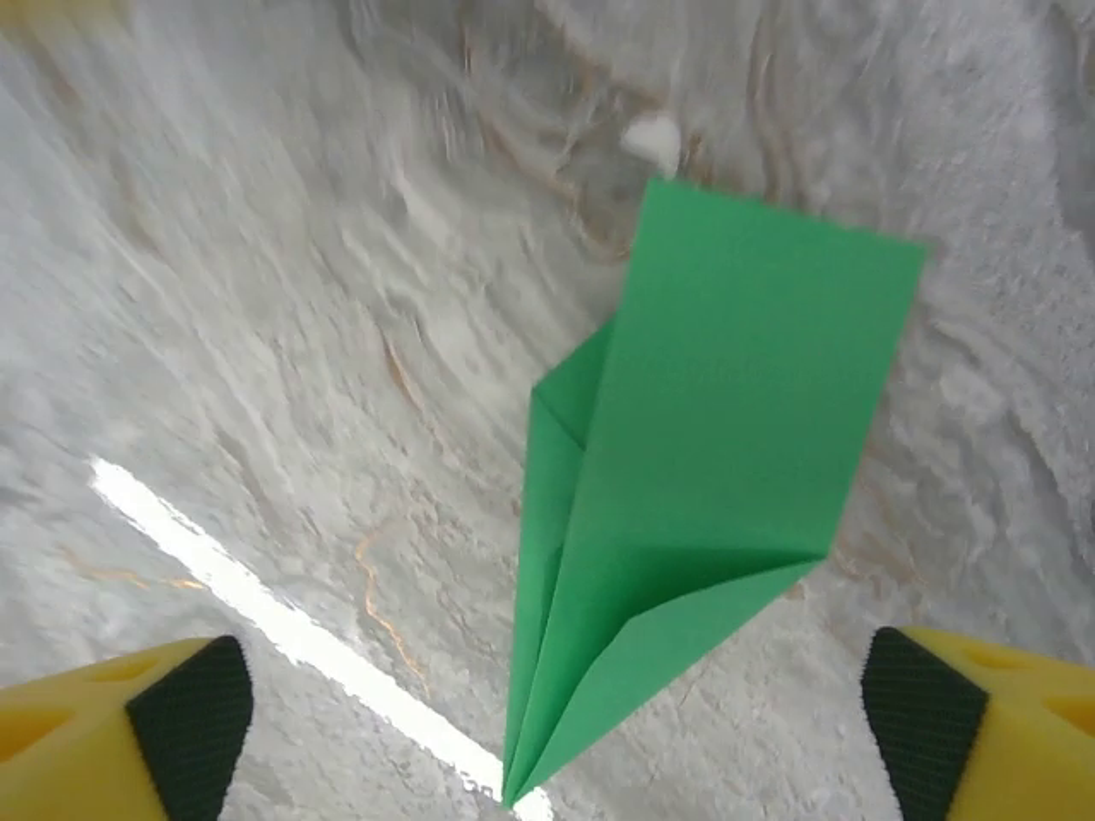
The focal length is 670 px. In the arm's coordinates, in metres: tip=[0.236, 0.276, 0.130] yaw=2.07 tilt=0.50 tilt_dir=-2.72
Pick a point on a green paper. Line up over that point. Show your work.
Green paper: pixel (697, 435)
Where the gripper would land: (539, 544)
Gap right in the picture: about 0.044 m
Gap up in the picture: about 0.033 m
Picture right, in the arm's axes = (cos(yaw), sin(yaw)) = (cos(2.07), sin(2.07)) = (-0.479, 0.878)
Picture up, in the arm's axes = (-sin(yaw), cos(yaw)) = (-0.878, -0.479)
Move = gap right * picture right + gap up * picture up = 0.044 * (-0.479, 0.878) + 0.033 * (-0.878, -0.479) = (-0.050, 0.023) m
Target = tip + move = (0.236, 0.276) + (-0.050, 0.023) = (0.186, 0.299) m
Length of the move = sqrt((-0.050)^2 + 0.023^2) = 0.055 m
Lined up already (within 0.02 m)? 0.055 >= 0.02, so no
